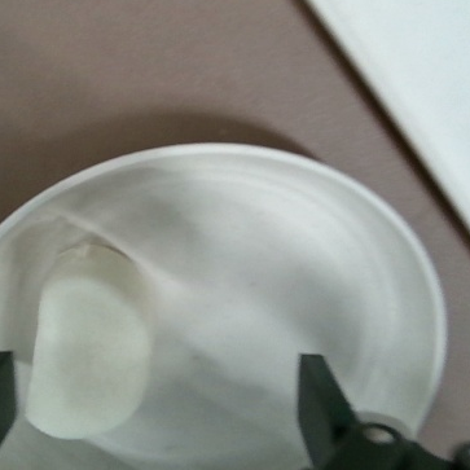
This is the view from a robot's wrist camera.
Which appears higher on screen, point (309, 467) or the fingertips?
In the image, the fingertips appear higher than point (309, 467).

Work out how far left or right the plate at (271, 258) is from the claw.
To line the gripper up with the plate at (271, 258), it needs to move 0.043 meters right.

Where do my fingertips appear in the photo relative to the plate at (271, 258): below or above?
In the photo, the fingertips are below the plate at (271, 258).

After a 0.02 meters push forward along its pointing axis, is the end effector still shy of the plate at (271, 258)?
Yep

